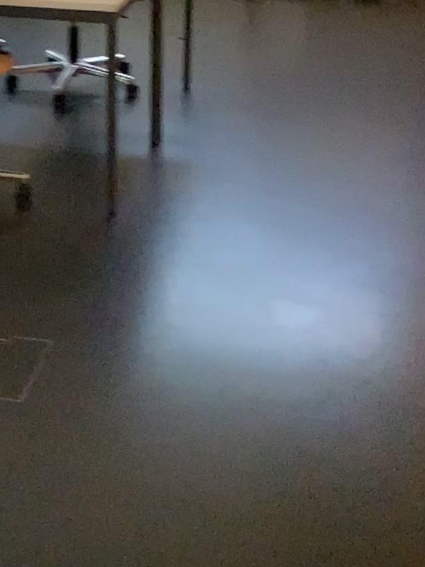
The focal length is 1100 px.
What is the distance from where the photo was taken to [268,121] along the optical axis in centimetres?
447

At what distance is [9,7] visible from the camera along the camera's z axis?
137 inches

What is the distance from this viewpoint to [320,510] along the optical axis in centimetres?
245

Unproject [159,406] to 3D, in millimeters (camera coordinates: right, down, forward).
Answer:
(-131, 295, 2758)

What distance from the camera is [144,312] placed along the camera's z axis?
3.13 meters

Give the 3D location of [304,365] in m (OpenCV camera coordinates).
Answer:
(0.24, 0.21, 2.94)

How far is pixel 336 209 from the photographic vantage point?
3.79 meters

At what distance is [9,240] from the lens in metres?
3.48

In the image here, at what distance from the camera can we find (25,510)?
7.86ft

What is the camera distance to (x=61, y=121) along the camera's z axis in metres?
4.41

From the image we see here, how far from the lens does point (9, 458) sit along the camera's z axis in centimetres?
254

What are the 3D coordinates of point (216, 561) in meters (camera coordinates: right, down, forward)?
(0.00, 0.54, 2.30)
